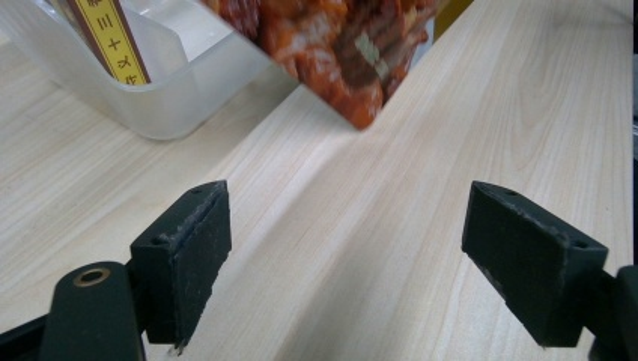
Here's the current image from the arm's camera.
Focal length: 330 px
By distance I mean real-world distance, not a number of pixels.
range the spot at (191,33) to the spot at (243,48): 9.3 cm
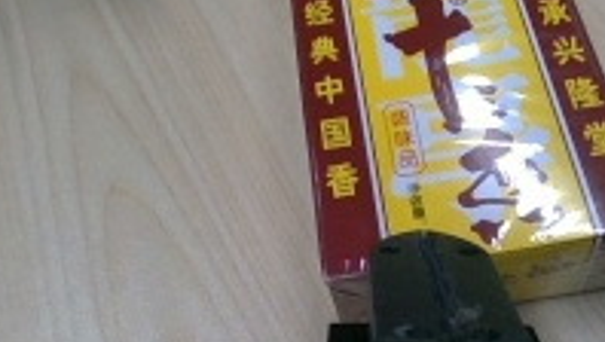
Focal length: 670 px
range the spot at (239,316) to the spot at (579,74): 8.2 cm
